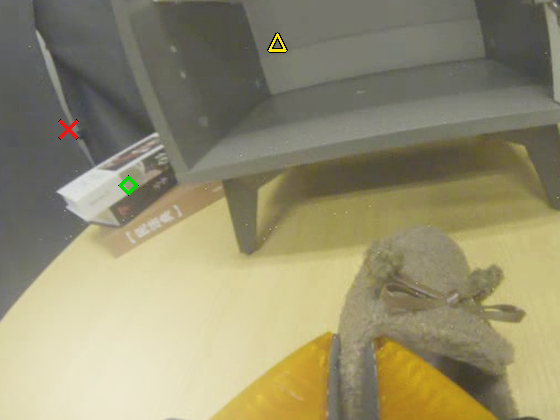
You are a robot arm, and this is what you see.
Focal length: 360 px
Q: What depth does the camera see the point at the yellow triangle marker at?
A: 43.3 centimeters from the camera.
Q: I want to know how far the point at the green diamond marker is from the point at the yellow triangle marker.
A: Roughly 32.8 centimeters in a straight line.
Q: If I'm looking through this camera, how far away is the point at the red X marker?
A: The point at the red X marker sits about 89.7 centimeters away.
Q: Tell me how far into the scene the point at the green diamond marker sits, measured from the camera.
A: Depth: 52.0 centimeters.
